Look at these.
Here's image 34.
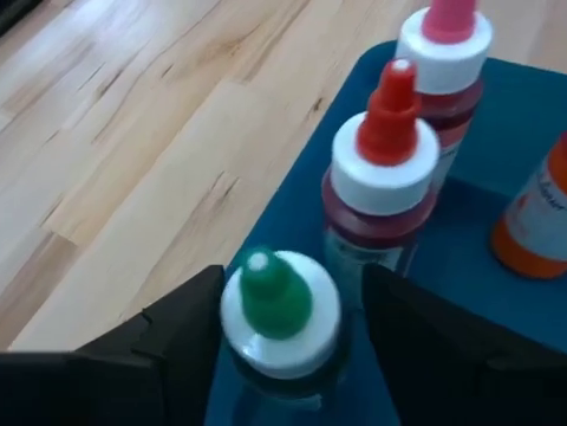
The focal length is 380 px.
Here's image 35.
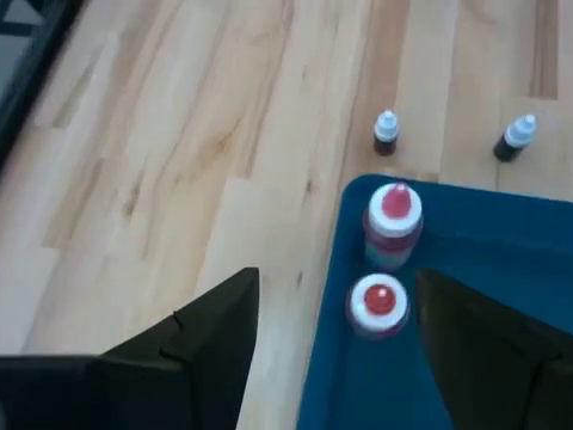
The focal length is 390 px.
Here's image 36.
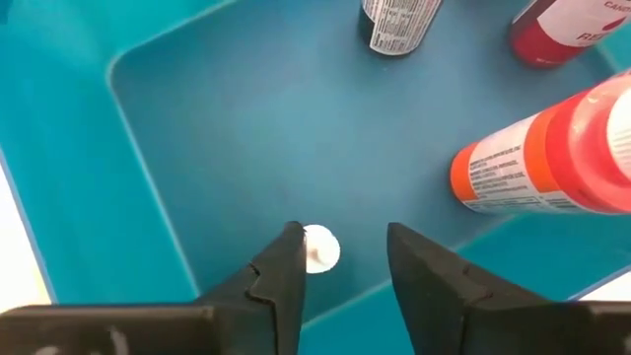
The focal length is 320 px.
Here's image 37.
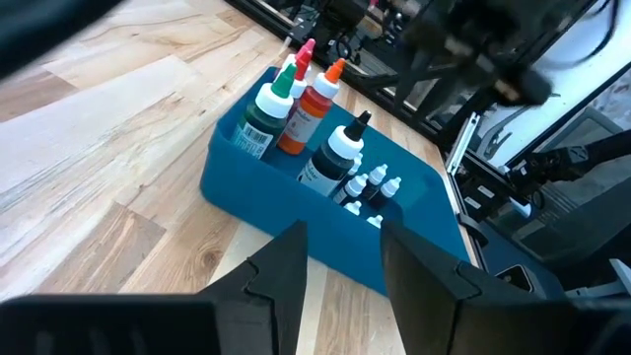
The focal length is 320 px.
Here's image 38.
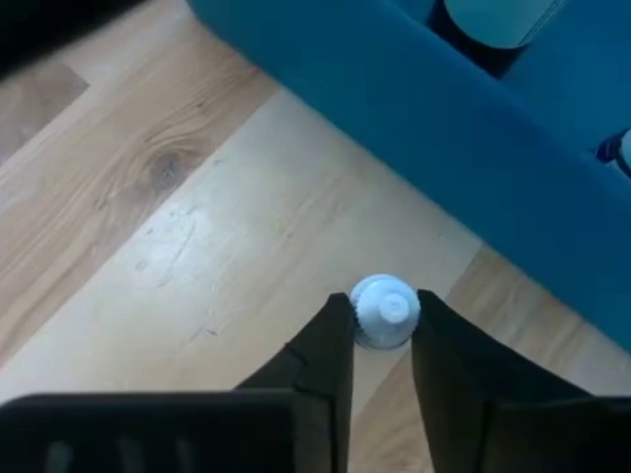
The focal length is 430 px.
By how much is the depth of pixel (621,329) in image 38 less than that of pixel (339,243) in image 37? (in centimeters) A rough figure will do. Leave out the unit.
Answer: 14
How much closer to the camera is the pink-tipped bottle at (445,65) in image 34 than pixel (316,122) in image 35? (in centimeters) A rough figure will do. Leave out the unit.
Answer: 23
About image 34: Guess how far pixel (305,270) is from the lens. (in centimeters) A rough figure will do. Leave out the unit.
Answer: 9
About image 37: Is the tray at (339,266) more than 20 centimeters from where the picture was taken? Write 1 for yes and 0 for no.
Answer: 1
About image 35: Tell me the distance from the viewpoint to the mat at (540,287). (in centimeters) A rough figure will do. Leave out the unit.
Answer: 27
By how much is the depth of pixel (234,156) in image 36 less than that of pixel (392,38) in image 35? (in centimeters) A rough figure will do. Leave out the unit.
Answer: 20
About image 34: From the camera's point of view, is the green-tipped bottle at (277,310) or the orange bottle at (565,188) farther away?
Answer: orange bottle
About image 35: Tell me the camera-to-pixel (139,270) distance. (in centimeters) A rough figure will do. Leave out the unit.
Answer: 33
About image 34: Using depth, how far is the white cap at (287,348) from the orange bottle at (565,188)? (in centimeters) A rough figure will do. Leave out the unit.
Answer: 11
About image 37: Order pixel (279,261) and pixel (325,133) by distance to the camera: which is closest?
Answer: pixel (279,261)
